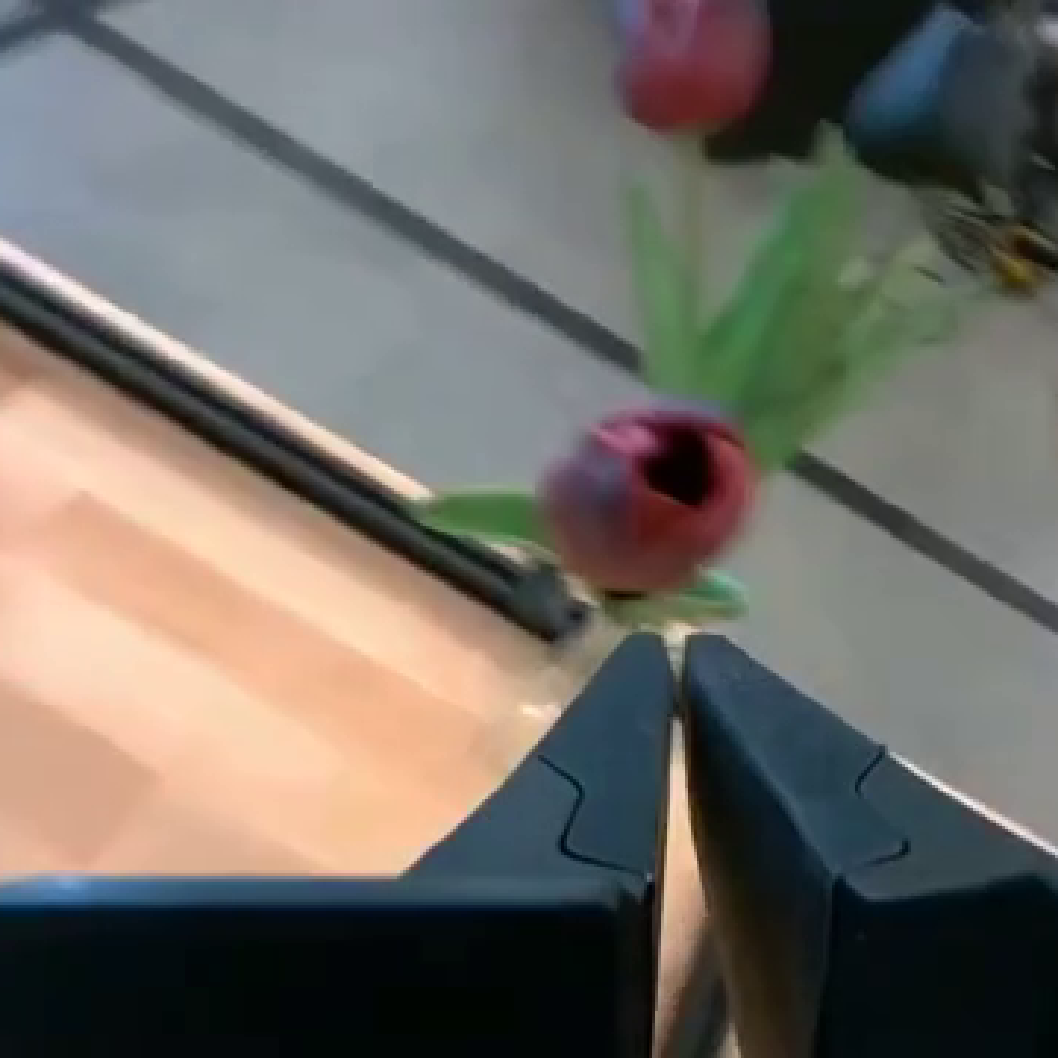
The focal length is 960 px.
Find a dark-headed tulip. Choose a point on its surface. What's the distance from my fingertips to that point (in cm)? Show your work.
Where the fingertips would meet: pixel (696, 682), depth ≈ 10.9 cm
Dark-headed tulip: pixel (697, 42), depth ≈ 25.3 cm
Ahead = object depth − fingertip depth = 25.3 − 10.9 = 14.4 cm
Right of the fingertips ≈ 1.5 cm
Down from the fingertips ≈ -14.5 cm
Total distance = √(ahead² + right² + down²) = √(14.4² + 1.5² + (-14.5)²) = 20.5 cm
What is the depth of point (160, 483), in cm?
44.3
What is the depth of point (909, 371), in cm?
206.9
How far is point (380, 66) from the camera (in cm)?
202.6
